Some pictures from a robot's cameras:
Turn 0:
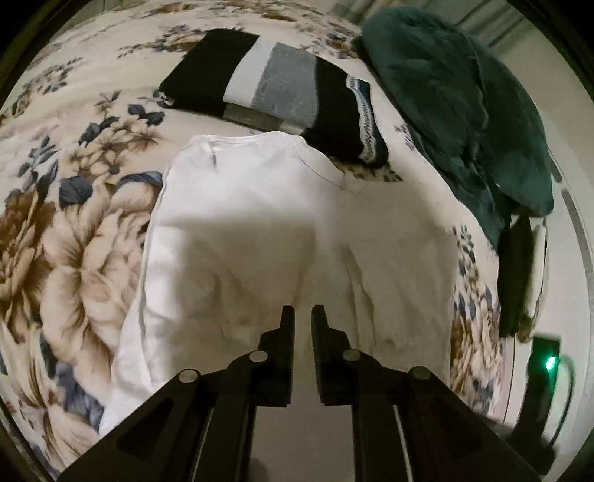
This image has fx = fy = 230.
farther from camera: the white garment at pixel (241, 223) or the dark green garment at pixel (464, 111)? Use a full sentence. As for the white garment at pixel (241, 223) and the dark green garment at pixel (464, 111), the farther away is the dark green garment.
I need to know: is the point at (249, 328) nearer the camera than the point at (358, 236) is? yes
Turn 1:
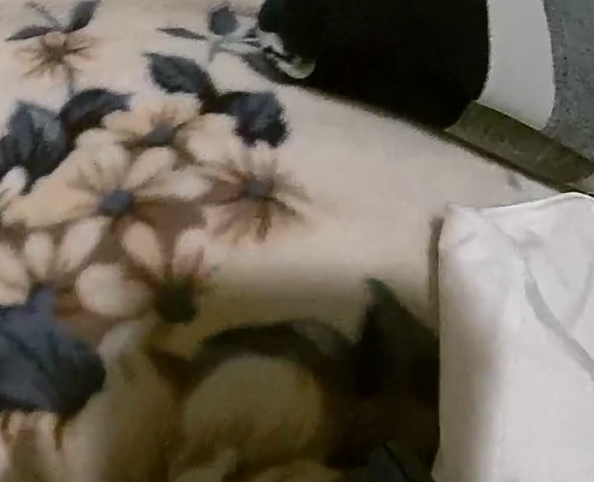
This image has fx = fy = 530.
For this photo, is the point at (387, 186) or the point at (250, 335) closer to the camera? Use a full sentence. Of the point at (387, 186) and the point at (250, 335), the lower depth value goes to the point at (250, 335).
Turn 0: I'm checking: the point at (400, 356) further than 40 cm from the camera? no
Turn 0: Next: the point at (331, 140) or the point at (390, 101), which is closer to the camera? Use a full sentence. For the point at (331, 140) versus the point at (390, 101), closer to the camera is the point at (331, 140).
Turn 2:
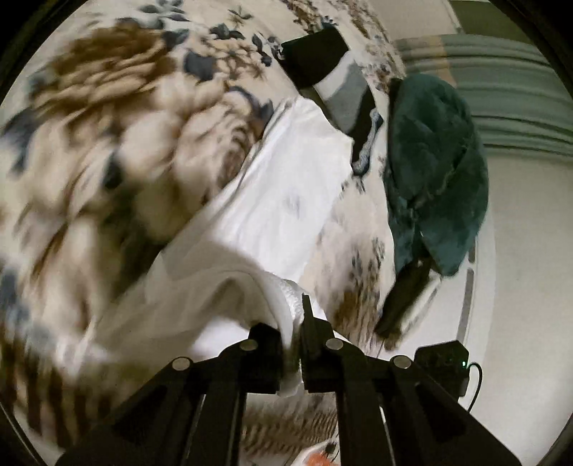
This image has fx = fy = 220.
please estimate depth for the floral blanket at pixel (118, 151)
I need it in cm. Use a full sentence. The z-distance from the camera to the floral blanket at pixel (118, 151) is 12.6 cm.
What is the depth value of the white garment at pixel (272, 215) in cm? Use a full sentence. From the viewpoint of this photo, the white garment at pixel (272, 215) is 25.3 cm away.
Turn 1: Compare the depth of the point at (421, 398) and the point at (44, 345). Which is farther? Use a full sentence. Between the point at (44, 345) and the point at (421, 398), the one that lies farther from the camera is the point at (421, 398).
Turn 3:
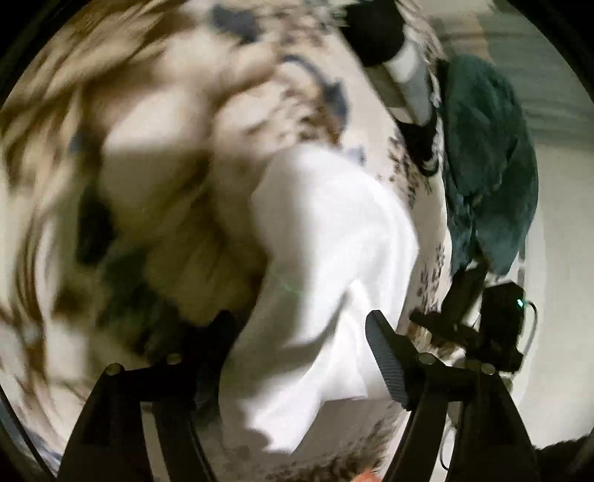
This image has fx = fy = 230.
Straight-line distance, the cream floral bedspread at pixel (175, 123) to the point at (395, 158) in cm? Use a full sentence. The cream floral bedspread at pixel (175, 123) and the point at (395, 158) are 24.4 cm apart.
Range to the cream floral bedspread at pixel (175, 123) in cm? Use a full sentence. The distance from the camera to the cream floral bedspread at pixel (175, 123) is 7.7 cm.
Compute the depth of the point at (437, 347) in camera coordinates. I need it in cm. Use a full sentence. In this image, the depth of the point at (437, 347) is roughly 55.1 cm.
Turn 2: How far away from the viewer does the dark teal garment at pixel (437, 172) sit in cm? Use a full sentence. Along the camera's viewing axis, the dark teal garment at pixel (437, 172) is 56.7 cm out.
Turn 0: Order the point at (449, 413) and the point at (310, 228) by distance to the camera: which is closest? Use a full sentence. The point at (449, 413) and the point at (310, 228) differ in depth, and the closer of them is the point at (449, 413).
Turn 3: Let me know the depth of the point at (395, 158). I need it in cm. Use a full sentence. The camera sees the point at (395, 158) at a depth of 24.2 cm.
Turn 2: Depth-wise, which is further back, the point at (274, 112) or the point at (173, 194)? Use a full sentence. Depth comparison of the point at (274, 112) and the point at (173, 194): the farther is the point at (274, 112).
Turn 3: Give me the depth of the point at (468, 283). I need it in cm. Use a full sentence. The distance from the camera to the point at (468, 283) is 54.3 cm.
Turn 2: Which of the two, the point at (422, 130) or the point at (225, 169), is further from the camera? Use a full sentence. In terms of distance to the camera, between the point at (422, 130) and the point at (225, 169) the larger belongs to the point at (422, 130).
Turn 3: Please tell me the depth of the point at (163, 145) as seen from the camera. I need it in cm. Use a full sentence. The camera sees the point at (163, 145) at a depth of 7.5 cm.
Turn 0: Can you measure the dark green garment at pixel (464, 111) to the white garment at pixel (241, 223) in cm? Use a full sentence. The actual distance between the dark green garment at pixel (464, 111) and the white garment at pixel (241, 223) is close to 52.9 cm.
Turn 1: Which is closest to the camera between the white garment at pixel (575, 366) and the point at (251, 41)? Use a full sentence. Of the white garment at pixel (575, 366) and the point at (251, 41), nearest the camera position is the white garment at pixel (575, 366).
